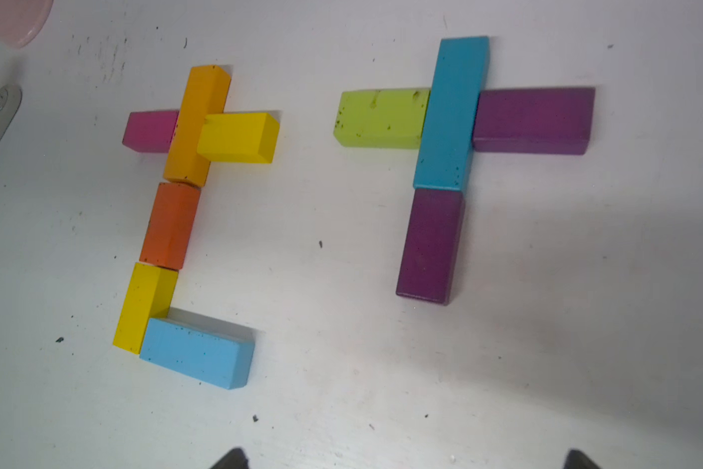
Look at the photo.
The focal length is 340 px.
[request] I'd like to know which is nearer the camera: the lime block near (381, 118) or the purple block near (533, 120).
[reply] The purple block
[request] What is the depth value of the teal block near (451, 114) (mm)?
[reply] ~196 millimeters
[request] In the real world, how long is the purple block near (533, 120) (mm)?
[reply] ~58 millimeters
